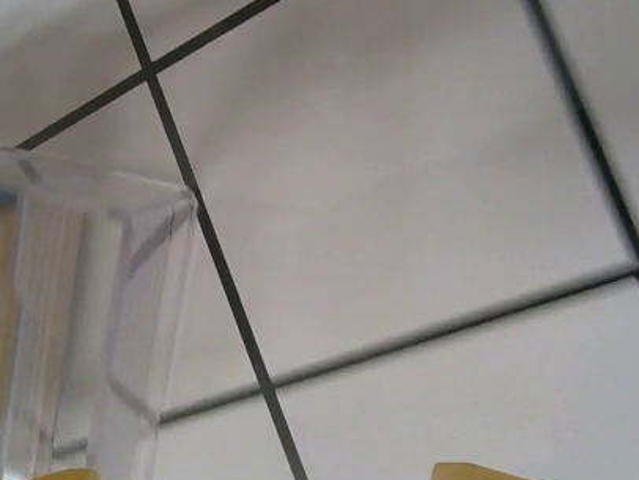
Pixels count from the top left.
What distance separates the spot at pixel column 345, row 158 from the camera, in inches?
About 6.6 in
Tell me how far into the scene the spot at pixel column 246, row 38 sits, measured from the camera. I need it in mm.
About 174 mm
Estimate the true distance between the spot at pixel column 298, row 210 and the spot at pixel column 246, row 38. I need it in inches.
About 2.0 in
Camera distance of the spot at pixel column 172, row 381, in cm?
About 18.6 cm
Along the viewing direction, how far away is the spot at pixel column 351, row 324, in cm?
About 16.9 cm
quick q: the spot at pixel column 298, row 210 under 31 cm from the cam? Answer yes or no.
Yes
